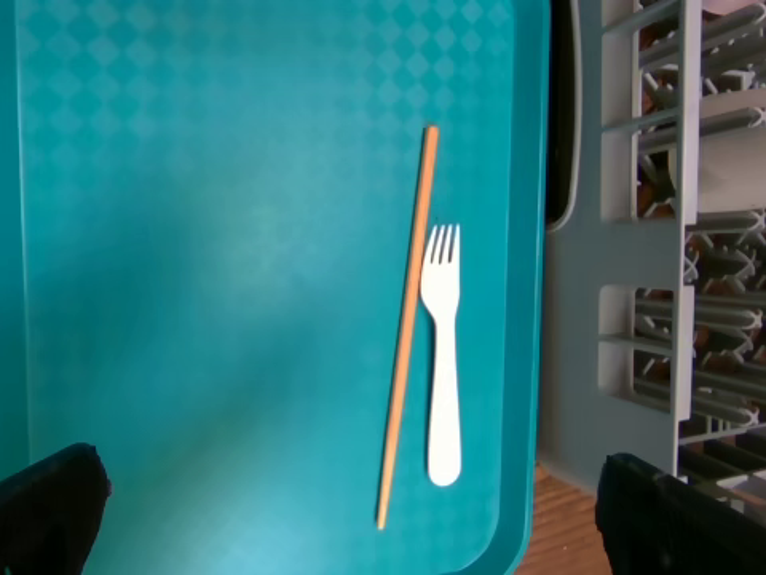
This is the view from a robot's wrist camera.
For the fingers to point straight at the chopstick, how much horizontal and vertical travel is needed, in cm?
Right 4 cm, up 0 cm.

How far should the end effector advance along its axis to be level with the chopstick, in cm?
About 23 cm.

